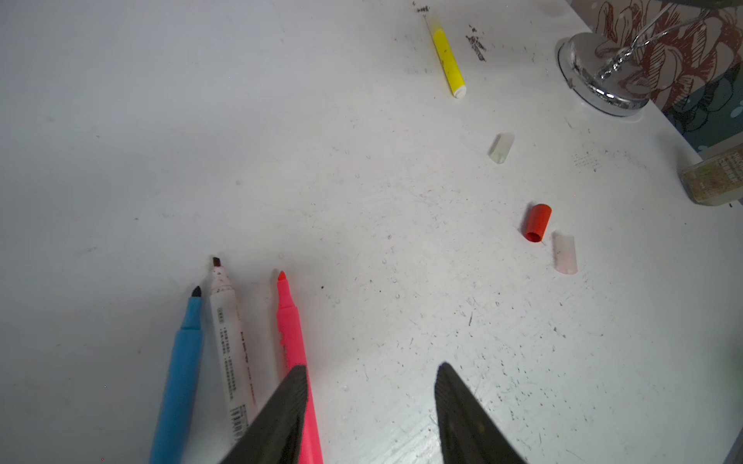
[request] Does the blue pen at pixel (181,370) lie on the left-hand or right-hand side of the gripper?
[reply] Left.
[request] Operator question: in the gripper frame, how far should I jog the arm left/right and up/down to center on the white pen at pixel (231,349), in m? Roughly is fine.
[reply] 0.09 m left; 0.05 m down.
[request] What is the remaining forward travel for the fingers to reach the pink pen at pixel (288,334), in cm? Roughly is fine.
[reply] 7 cm.
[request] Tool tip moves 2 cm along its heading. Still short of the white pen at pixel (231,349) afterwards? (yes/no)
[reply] Yes.
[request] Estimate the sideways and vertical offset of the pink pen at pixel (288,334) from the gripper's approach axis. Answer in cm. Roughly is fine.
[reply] 5 cm left; 5 cm down.
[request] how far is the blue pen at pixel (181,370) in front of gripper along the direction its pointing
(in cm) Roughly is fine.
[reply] 4 cm.
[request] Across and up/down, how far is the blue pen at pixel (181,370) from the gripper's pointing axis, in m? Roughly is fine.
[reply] 0.11 m left; 0.05 m down.
